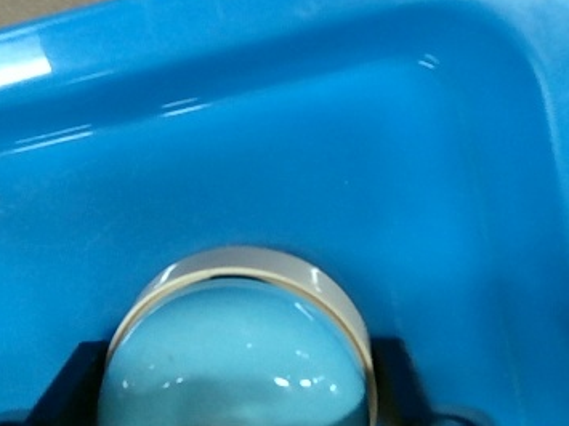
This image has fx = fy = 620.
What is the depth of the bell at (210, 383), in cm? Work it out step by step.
Real span ≈ 5.8 cm
Edge pixels: (103, 383), (375, 383)
Span in pixels = 375 - 103 = 272 px
Distance from the camera = focal length * real span / span in pixels = 620 * 5.8 / 272 = 13.2 cm
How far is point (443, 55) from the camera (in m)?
0.133
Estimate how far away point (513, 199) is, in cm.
13.0
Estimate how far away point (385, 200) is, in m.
0.145
